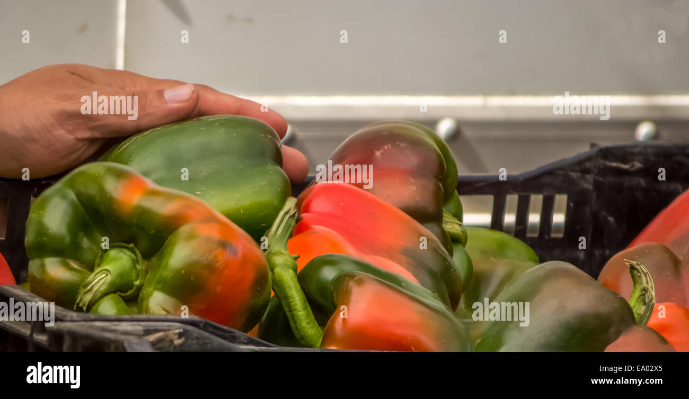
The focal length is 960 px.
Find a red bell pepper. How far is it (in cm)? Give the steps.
Location: (374, 236)
Endpoints: (298, 201), (461, 278)
Span in the image = sqrt((461 - 298)^2 + (278 - 201)^2) = 180 px
Real span ≈ 8.3 cm
Depth = focal length * real span / span in the image = 960 * 8.3 / 180 = 44.3 cm
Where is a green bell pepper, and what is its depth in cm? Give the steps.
Location: (140, 251)
Endpoints: (29, 220), (268, 286)
Span in the image = sqrt((268 - 29)^2 + (286 - 220)^2) = 248 px
Real span ≈ 9.9 cm
Depth = focal length * real span / span in the image = 960 * 9.9 / 248 = 38.3 cm
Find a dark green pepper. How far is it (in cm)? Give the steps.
Location: (544, 300)
Endpoints: (470, 284), (661, 337)
Span in the image = sqrt((661 - 470)^2 + (337 - 284)^2) = 198 px
Real span ≈ 8.3 cm
Depth = focal length * real span / span in the image = 960 * 8.3 / 198 = 40.2 cm
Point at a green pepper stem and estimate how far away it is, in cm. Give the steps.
Location: (290, 279)
Endpoints: (287, 198), (305, 345)
Span in the image = sqrt((305 - 287)^2 + (345 - 198)^2) = 148 px
Real span ≈ 6.0 cm
Depth = focal length * real span / span in the image = 960 * 6.0 / 148 = 38.9 cm
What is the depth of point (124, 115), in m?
0.47
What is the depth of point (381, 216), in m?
0.45
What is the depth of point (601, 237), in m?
0.54
